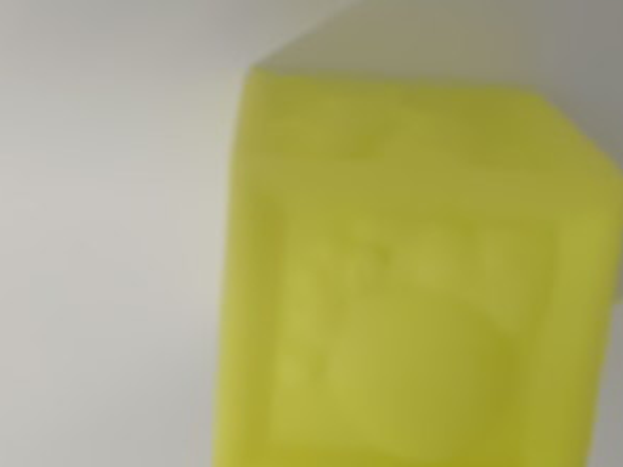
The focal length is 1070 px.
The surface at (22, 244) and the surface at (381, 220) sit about 3 in from each other.
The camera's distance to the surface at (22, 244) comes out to 8 in.
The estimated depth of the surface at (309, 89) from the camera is 7 in.
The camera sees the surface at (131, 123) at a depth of 8 in.
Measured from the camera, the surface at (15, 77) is 7 in away.
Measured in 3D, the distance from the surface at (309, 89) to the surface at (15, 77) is 2 in.
